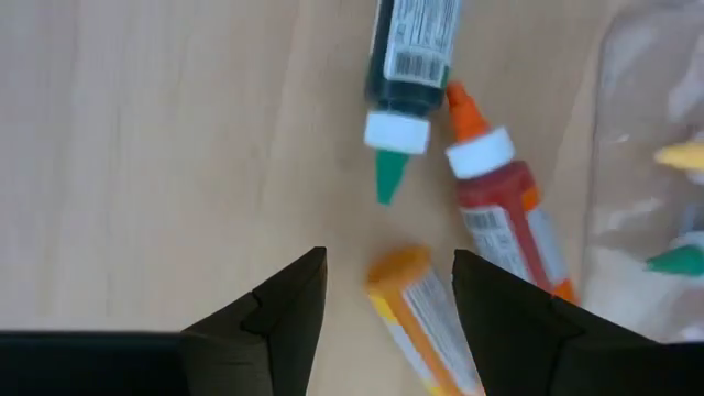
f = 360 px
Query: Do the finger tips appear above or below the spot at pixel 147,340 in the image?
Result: above
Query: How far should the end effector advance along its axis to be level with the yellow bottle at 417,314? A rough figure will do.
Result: about 3 centimetres
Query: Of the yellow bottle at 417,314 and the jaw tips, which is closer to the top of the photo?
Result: the jaw tips
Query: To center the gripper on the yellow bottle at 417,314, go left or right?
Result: right
